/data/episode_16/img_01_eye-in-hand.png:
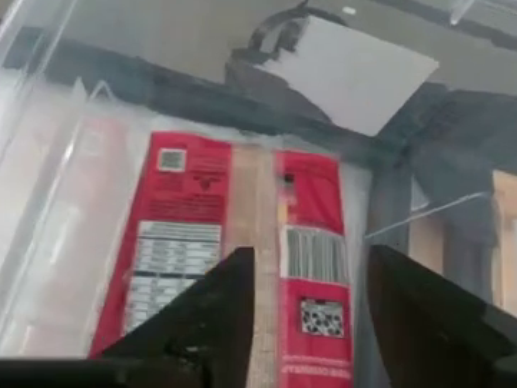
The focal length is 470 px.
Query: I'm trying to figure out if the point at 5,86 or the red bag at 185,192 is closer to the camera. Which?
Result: The point at 5,86.
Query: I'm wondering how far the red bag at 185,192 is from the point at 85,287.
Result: Approx. 69 millimetres.
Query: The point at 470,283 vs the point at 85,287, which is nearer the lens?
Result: The point at 85,287.
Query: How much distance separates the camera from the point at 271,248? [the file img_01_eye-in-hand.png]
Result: Approx. 224 millimetres.
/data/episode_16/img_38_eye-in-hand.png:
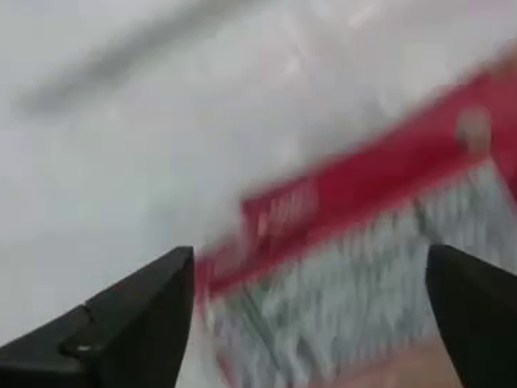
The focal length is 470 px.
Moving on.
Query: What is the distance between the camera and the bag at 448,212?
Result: Approx. 135 millimetres.
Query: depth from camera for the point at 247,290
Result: Approx. 148 millimetres.
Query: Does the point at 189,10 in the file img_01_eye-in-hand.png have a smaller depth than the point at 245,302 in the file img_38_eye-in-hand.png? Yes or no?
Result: No.
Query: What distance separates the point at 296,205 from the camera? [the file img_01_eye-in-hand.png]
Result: Approx. 240 millimetres.
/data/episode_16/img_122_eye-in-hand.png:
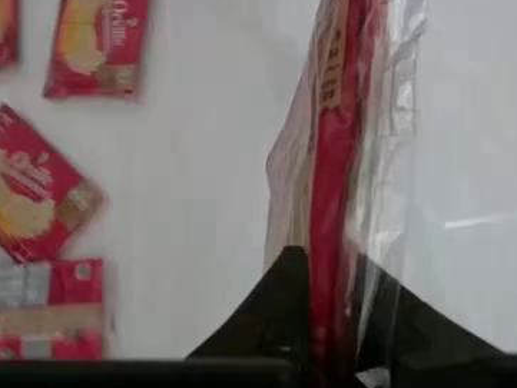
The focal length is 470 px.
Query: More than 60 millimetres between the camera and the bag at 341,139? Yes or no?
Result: Yes.
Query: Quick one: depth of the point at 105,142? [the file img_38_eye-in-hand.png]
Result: Approx. 188 millimetres.
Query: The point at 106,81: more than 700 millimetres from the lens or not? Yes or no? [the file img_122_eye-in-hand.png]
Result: No.
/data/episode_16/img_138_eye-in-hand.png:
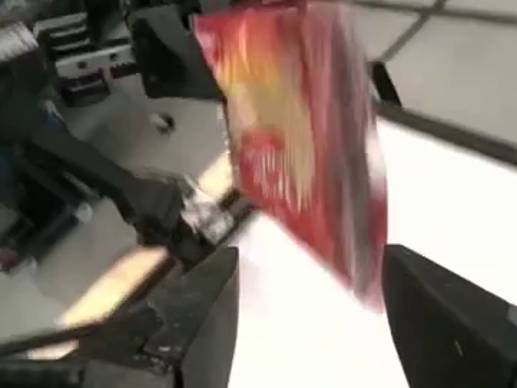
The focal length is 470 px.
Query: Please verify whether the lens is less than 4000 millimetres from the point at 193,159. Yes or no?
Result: Yes.
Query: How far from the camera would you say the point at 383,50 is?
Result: Approx. 2256 millimetres.
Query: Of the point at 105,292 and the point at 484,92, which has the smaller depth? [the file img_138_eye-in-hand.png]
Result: The point at 105,292.
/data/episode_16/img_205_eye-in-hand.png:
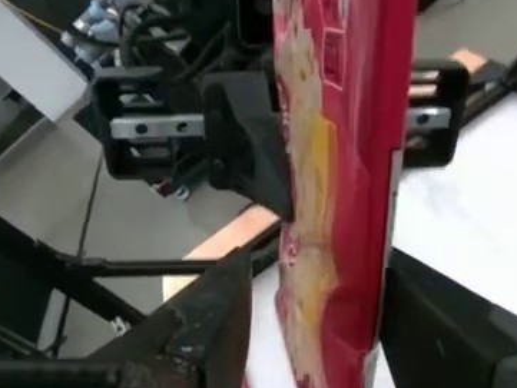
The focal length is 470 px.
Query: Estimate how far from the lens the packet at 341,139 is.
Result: Approx. 90 millimetres.
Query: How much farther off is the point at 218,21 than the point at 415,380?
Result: Approx. 190 millimetres.
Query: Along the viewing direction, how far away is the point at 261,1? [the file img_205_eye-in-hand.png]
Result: Approx. 229 millimetres.
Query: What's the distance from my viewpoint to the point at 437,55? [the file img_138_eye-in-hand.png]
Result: Approx. 2022 millimetres.
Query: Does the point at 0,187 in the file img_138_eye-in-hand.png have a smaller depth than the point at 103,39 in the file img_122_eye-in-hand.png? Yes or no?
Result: No.
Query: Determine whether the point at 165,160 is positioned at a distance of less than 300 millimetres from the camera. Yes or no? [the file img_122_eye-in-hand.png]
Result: No.
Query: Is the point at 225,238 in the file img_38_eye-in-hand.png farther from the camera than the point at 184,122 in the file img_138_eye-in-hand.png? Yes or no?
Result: No.
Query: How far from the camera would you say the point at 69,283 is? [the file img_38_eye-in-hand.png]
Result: Approx. 195 millimetres.
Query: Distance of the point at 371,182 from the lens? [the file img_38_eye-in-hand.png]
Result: Approx. 141 millimetres.
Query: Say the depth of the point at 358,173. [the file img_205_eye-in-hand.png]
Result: Approx. 84 millimetres.
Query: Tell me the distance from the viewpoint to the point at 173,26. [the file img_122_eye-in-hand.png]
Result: Approx. 481 millimetres.
